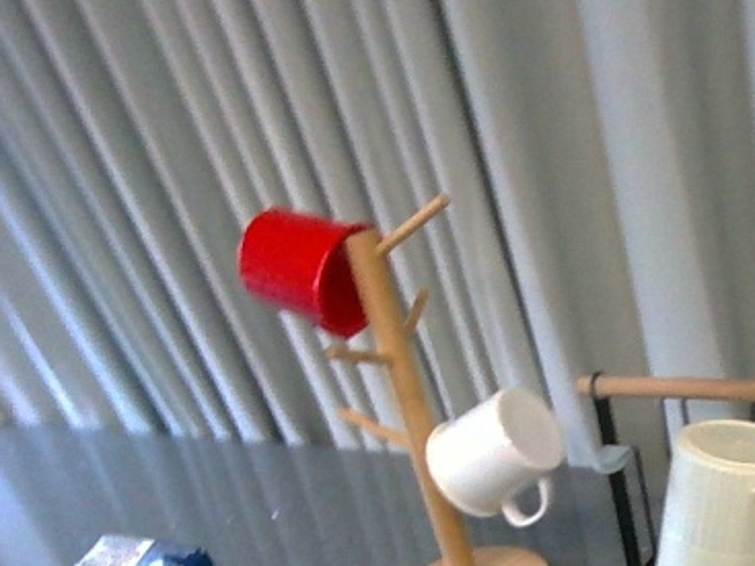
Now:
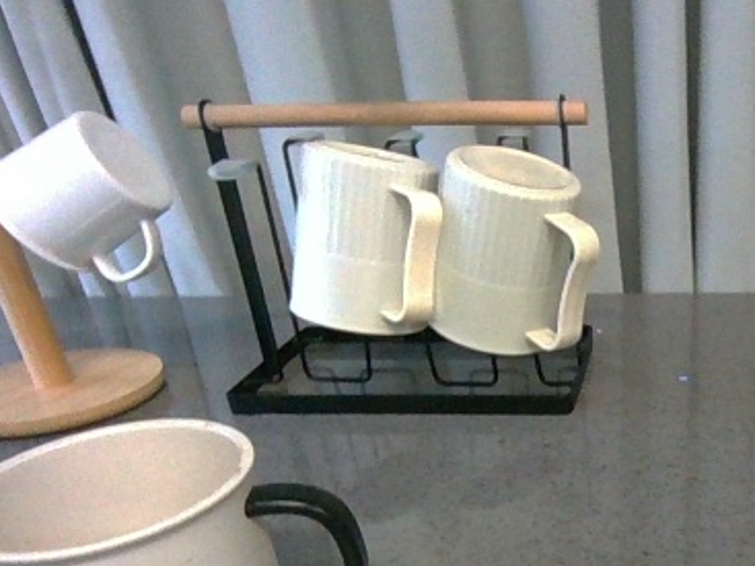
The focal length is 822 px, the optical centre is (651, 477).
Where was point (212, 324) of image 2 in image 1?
[592, 510]
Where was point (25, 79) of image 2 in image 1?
[469, 298]
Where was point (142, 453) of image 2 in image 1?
out of view
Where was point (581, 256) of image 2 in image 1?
out of view
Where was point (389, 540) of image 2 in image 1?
out of view
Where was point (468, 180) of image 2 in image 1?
out of view
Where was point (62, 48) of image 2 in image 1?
[496, 276]
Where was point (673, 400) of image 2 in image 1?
out of view
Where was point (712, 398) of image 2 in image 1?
out of view
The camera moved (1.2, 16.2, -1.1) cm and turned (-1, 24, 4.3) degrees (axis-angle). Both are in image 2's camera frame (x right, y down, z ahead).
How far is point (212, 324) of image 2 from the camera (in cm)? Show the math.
Same point in image 1: (592, 510)
Lens distortion: small
Corrected for the turn = (592, 510) rotated by (1, -24, -4.3) degrees = (215, 518)
Disparity in y = 518 - 324 = 194 px
Pixels from centre = 518 - 477 = 41 px
Depth = (focal length * move down - pixels from centre * move ahead) / disparity = (822 * 16.2 - 41 * (-1.1)) / 194 = (13316.4 - (-45.1)) / 194 = 13361.5 / 194 = 68.9 cm
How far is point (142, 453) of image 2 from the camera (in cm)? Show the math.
Same point in image 1: out of view, so can't triangulate
Estimated depth: about 31.8 cm
